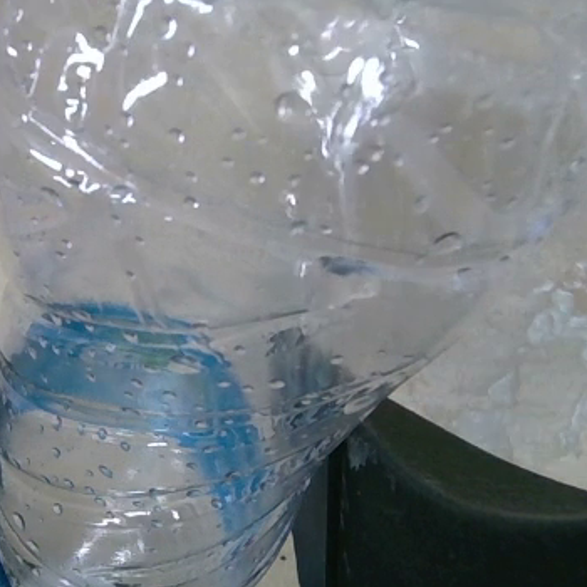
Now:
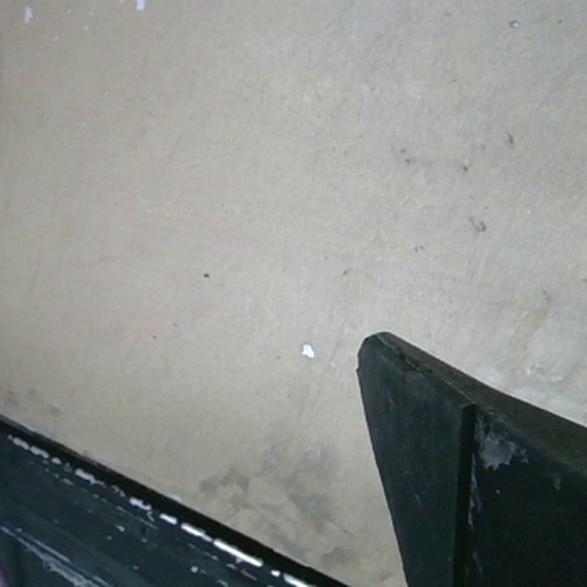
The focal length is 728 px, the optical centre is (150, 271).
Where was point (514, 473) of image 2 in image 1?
on the gripper
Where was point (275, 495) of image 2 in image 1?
hidden
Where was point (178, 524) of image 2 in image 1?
out of view
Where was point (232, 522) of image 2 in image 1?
out of view
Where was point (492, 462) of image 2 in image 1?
on the gripper
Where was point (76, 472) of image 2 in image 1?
out of view
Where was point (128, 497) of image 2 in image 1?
out of view
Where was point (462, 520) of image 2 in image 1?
on the gripper
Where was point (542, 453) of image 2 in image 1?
on the gripper
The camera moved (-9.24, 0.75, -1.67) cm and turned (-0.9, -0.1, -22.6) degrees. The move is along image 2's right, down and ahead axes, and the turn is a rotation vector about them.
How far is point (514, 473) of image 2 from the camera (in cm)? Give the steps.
In image 1: it moves with the camera, so can't triangulate
Estimated depth ≈ 8.7 cm
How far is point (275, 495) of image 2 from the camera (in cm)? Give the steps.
In image 1: hidden, so can't triangulate
Estimated depth ≈ 31.8 cm
